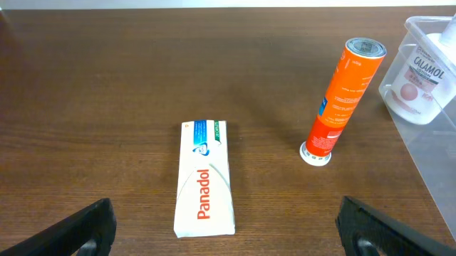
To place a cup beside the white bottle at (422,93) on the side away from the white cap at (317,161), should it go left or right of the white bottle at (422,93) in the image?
Right.

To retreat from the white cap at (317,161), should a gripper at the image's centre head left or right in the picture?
Left.

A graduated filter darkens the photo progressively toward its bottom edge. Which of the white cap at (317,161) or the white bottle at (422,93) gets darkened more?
The white cap.

